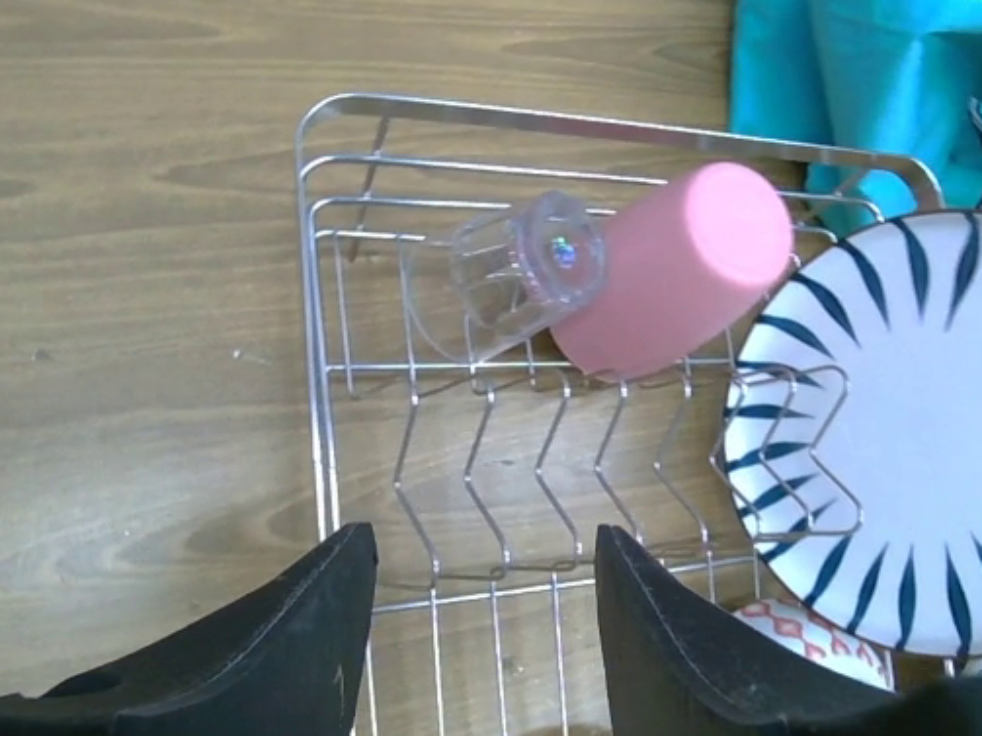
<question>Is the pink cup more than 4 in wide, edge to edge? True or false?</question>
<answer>false</answer>
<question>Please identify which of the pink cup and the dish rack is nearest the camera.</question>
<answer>the pink cup</answer>
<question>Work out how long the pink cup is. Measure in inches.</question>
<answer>4.6 in</answer>
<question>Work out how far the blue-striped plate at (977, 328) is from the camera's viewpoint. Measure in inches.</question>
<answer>13.1 in</answer>
